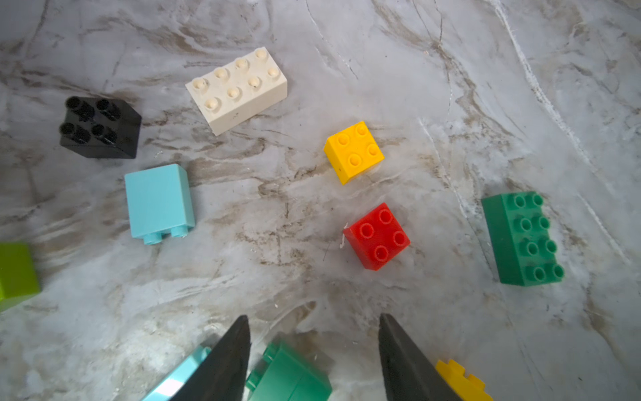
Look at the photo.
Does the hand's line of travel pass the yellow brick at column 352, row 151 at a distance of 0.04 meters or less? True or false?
false
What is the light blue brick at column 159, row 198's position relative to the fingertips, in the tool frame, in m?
0.099 meters to the left, 0.026 meters up, 0.063 meters forward
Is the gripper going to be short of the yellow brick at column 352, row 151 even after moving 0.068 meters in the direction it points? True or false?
true
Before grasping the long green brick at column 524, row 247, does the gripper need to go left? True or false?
false
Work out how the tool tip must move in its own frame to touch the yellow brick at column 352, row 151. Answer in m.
0.025 meters to the right, 0.044 meters up, 0.097 meters forward
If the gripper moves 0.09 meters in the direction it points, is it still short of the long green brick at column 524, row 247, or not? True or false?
false
